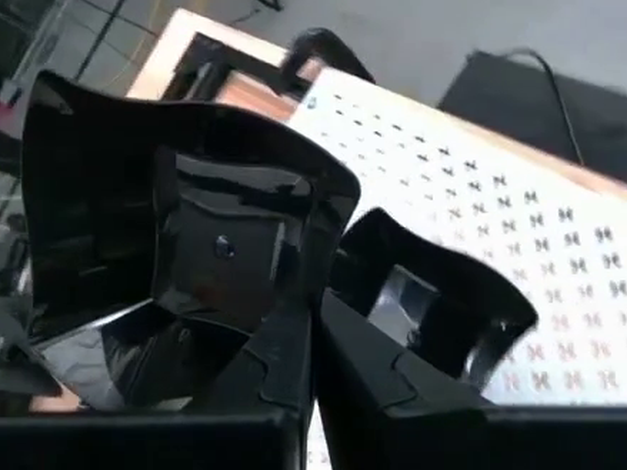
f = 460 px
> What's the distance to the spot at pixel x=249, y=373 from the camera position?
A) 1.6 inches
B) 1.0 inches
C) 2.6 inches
C)
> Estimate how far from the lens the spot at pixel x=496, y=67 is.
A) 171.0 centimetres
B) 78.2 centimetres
B)
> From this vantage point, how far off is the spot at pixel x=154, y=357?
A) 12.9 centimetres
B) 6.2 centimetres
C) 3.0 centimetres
A)
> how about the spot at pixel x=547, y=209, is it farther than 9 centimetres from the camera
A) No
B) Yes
B)
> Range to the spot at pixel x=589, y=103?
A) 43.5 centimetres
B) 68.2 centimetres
B)
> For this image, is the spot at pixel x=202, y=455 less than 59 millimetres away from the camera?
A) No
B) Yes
B)
